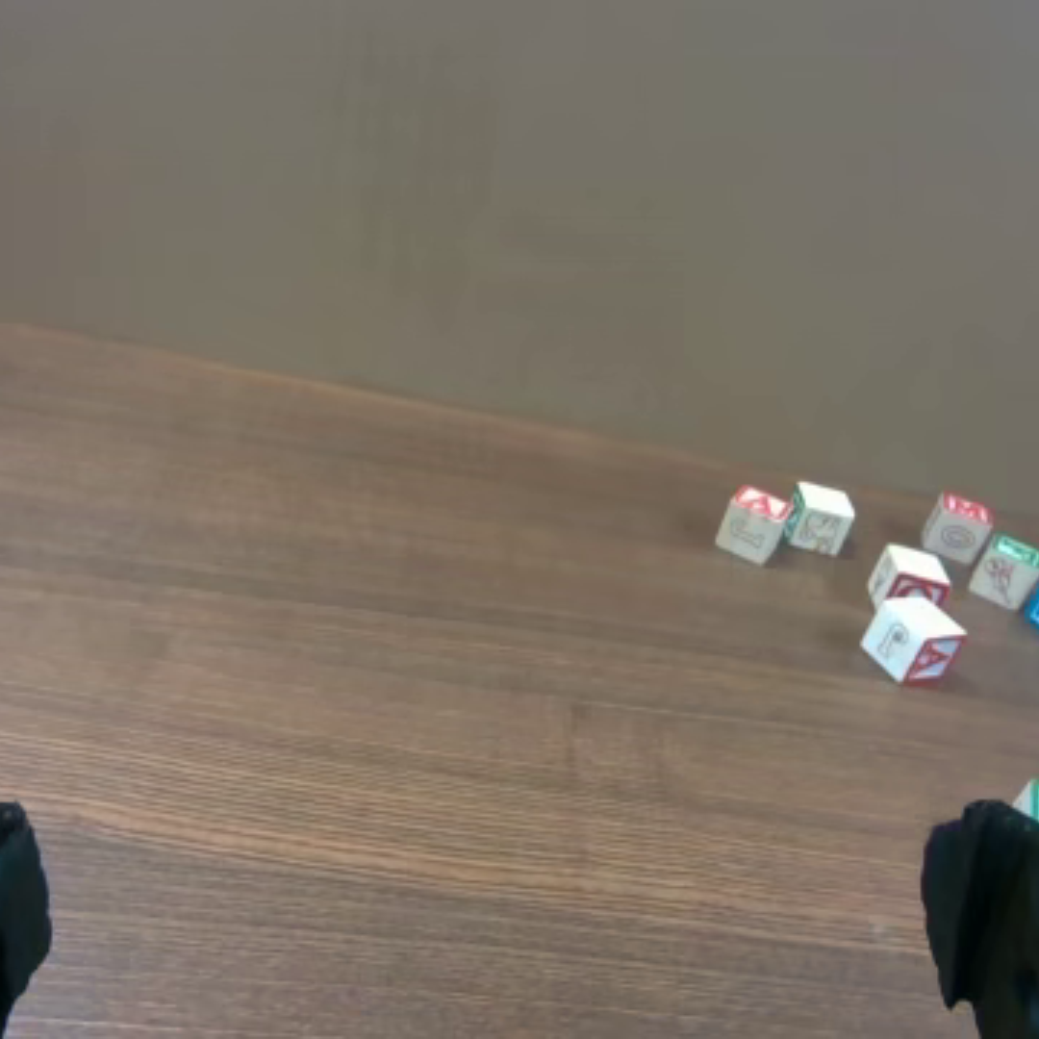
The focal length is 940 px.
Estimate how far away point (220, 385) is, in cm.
57.4
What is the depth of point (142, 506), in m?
0.44
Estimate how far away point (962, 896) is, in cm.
9.4
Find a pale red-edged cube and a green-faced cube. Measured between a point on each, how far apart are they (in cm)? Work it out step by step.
Pale red-edged cube: pixel (907, 575), depth ~ 49.5 cm
Green-faced cube: pixel (1008, 572), depth ~ 54.1 cm
Gap in the image plane ~ 7.9 cm
Depth gap = 54.1 - 49.5 = 4.6 cm
Total distance = sqrt(gap in the image plane**2 + depth gap**2) = sqrt(7.9**2 + 4.6**2) = 9.1 cm
